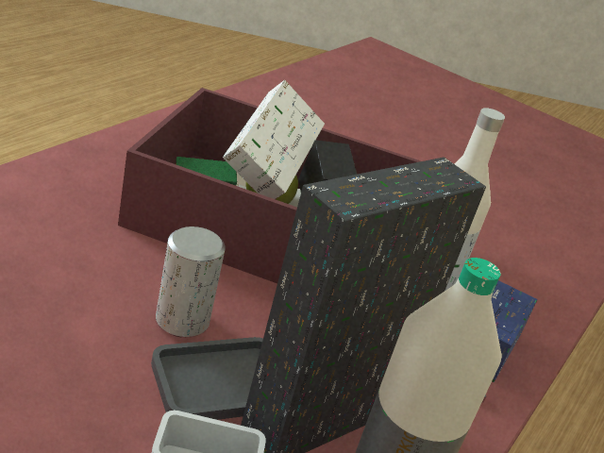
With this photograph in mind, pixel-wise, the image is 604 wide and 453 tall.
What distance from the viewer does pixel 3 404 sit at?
839mm

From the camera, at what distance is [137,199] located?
1.11 m

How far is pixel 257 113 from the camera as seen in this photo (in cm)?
115.8

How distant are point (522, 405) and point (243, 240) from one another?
0.41 metres

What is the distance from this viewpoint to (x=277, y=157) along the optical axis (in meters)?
1.12

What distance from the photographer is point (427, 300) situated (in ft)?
2.79

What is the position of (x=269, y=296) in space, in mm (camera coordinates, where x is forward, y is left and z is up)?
(1087, 43, -93)

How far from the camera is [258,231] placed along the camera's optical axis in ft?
3.56

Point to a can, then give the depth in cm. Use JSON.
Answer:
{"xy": [189, 281], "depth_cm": 93.3}

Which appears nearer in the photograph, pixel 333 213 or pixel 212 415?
pixel 333 213

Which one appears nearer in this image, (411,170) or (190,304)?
(411,170)

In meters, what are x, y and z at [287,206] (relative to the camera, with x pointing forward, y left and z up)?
(1.056, 0.019, 0.026)

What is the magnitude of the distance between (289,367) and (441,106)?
112.2 cm

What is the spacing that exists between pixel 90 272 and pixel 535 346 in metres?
0.61

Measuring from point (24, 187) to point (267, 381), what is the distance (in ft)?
1.80

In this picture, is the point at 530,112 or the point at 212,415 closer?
the point at 212,415

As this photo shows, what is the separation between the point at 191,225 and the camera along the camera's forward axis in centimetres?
111.0

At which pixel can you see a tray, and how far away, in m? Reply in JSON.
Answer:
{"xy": [207, 376], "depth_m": 0.934}

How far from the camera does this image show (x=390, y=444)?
2.400 feet
